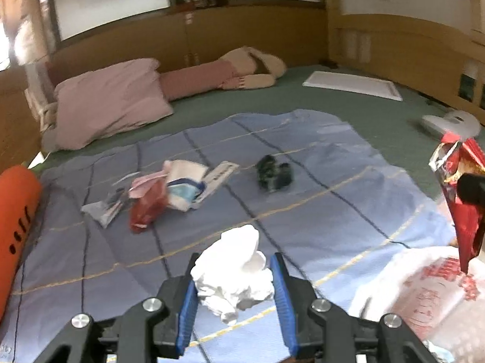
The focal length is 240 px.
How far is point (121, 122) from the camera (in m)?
0.81
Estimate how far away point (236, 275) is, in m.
0.09
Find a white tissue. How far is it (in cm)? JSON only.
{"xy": [230, 276], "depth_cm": 9.4}
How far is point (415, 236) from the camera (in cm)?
32.5
